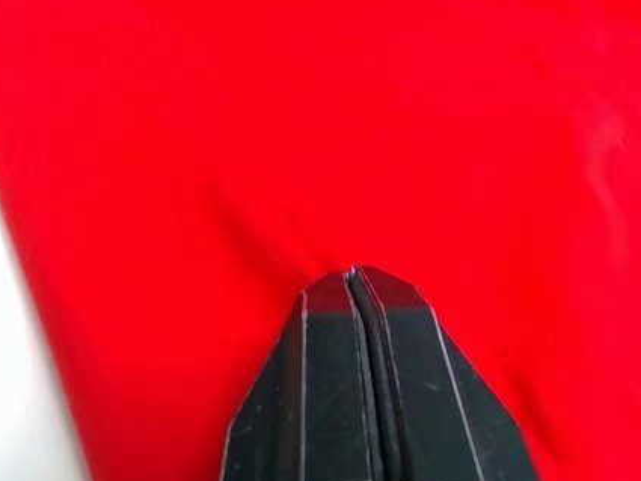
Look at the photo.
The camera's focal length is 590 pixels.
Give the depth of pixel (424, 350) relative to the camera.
about 68 millimeters
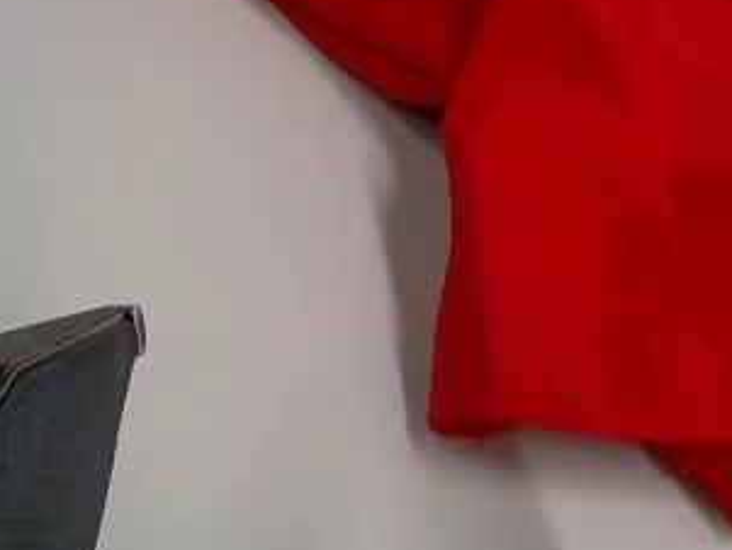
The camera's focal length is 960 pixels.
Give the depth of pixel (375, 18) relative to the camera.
about 207 millimeters
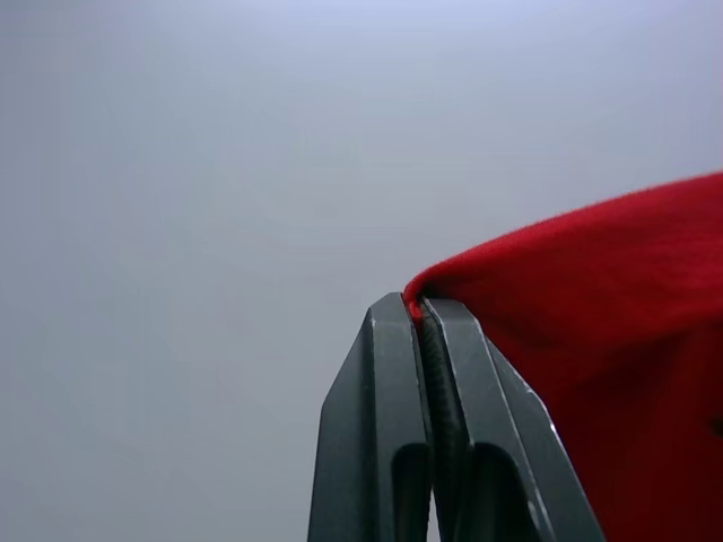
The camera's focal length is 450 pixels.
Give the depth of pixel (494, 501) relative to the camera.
about 61 millimeters
